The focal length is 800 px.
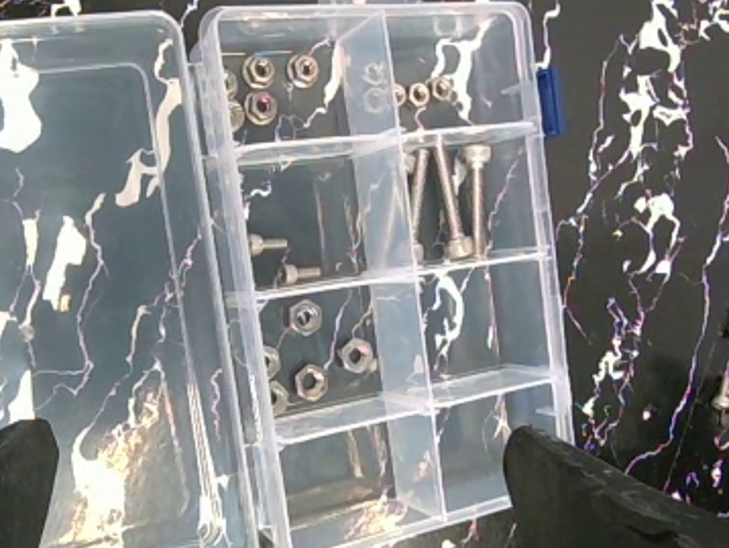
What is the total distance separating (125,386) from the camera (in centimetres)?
28.9

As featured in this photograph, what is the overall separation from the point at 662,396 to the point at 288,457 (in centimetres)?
20.3

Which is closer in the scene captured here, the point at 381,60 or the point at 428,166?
the point at 381,60

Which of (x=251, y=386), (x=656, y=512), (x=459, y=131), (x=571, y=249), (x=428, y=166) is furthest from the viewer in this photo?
(x=571, y=249)

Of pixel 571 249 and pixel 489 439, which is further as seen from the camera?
pixel 571 249

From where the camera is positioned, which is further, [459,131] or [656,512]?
[459,131]

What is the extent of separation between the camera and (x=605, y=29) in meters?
0.396

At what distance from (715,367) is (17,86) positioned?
358 millimetres

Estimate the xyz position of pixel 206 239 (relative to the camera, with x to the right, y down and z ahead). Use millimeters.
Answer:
(-61, -13, 302)

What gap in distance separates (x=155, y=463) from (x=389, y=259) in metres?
0.119

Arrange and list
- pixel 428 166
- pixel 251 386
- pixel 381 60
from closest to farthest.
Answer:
pixel 251 386, pixel 381 60, pixel 428 166

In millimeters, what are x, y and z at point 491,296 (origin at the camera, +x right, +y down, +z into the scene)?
(56, 11, 363)

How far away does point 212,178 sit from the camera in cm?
30.0

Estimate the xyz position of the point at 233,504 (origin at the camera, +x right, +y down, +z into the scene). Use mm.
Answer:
(-52, 91, 304)

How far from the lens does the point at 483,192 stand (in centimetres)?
35.6

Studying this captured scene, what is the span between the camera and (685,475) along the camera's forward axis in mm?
415

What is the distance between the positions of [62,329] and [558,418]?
203 mm

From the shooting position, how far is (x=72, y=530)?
27.8 cm

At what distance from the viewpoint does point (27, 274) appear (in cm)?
27.5

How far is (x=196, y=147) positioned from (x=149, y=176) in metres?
0.031

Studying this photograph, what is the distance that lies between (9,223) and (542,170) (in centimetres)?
20.4

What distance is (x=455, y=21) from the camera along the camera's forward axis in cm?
33.4

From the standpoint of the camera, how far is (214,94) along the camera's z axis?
0.270 m
